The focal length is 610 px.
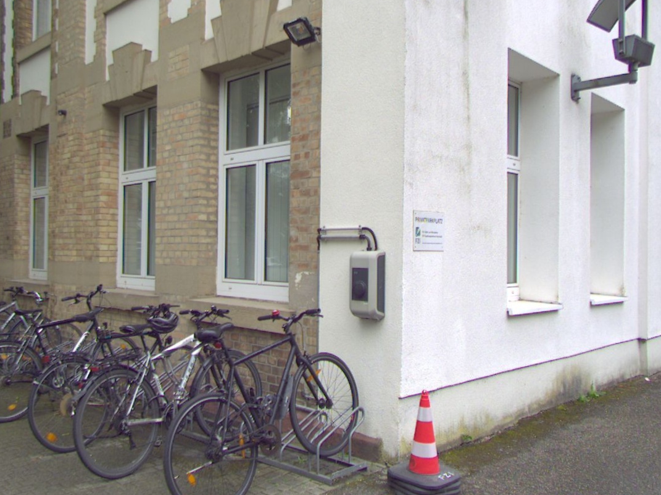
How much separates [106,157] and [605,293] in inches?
257

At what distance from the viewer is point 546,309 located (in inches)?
243

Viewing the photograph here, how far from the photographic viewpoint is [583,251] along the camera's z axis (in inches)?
331

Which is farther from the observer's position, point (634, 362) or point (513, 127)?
point (634, 362)

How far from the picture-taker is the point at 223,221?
6.35m

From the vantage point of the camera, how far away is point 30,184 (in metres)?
9.64

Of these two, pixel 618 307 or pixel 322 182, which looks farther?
pixel 618 307

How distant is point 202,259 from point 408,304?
8.41 ft

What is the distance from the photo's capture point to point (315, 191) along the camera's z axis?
16.9 ft

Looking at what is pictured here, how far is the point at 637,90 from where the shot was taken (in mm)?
8328

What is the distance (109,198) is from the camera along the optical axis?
765 centimetres

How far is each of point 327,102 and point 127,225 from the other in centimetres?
399

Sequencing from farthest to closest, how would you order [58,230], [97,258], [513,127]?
[58,230] > [97,258] > [513,127]

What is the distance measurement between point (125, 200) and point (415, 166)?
14.8ft

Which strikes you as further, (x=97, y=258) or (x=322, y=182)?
(x=97, y=258)

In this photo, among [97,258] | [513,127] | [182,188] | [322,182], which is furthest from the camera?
[97,258]

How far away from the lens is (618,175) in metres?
8.15

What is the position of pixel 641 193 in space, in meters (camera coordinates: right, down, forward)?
(3.94, -0.67, 8.44)

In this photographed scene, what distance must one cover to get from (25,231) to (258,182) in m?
5.65

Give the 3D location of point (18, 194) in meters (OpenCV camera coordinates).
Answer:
(-5.11, -0.84, 9.48)

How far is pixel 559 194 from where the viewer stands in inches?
259

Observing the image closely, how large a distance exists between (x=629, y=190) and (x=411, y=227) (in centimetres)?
470

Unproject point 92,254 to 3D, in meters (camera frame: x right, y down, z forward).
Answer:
(-3.10, 0.09, 7.67)
